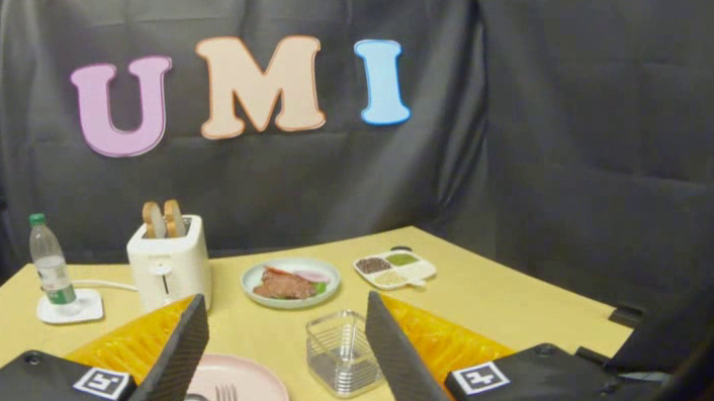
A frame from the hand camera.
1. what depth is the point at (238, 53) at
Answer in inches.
Somewhere near 30.7 inches.
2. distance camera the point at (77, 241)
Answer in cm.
It's 70.8 centimetres away.
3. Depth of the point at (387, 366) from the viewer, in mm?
It's 119 millimetres away.
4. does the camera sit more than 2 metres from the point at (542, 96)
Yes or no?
no
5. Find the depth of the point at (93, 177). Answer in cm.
Depth: 69.7 centimetres.
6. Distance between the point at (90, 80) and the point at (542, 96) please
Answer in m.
The distance is about 1.352 metres.
